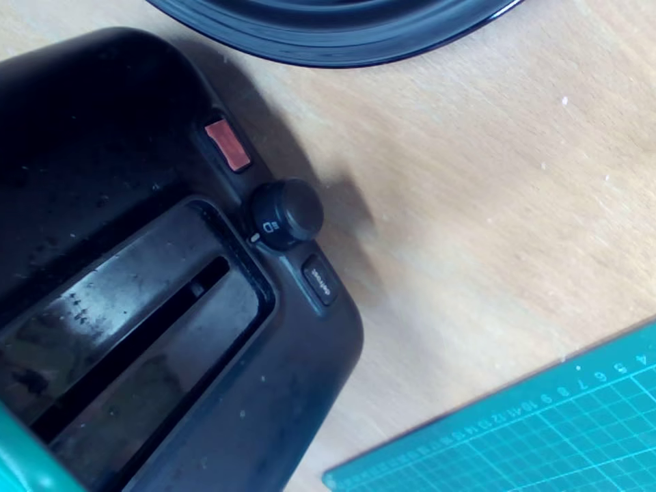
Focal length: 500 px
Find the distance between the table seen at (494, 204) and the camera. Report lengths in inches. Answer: 11.2 in or so.
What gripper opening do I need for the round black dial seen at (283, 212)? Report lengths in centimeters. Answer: The round black dial seen at (283, 212): about 3.8 cm.
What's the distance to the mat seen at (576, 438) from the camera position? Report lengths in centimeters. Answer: Around 35.8 cm.
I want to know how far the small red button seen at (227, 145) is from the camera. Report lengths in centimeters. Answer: It's about 25.9 cm away.
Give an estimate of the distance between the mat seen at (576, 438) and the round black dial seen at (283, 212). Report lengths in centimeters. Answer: Around 26.1 cm.
